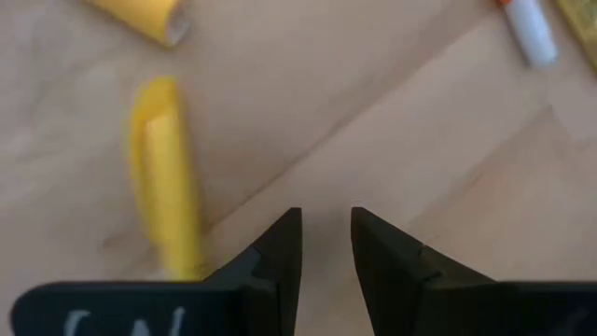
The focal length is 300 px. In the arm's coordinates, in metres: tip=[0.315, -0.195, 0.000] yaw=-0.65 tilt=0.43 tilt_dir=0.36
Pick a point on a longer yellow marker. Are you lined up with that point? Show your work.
Longer yellow marker: pixel (160, 159)
Spot straight below the gripper: (322, 220)
Error right in the image ~ -0.055 m
Error up in the image ~ 0.023 m
Image right, in the arm's axes = (cos(yaw), sin(yaw)) = (cos(-0.65), sin(-0.65)) = (0.796, -0.605)
Image up, in the arm's axes = (-sin(yaw), cos(yaw)) = (0.605, 0.796)
Move = error right * image right + error up * image up = -0.055 * (0.796, -0.605) + 0.023 * (0.605, 0.796) = (-0.030, 0.052) m
Goal = tip + move = (0.315, -0.195) + (-0.030, 0.052) = (0.285, -0.143) m
Length of the move = sqrt((-0.030)**2 + 0.052**2) = 0.060 m
Lined up (within 0.02 m)? 0.060 >= 0.02, so no
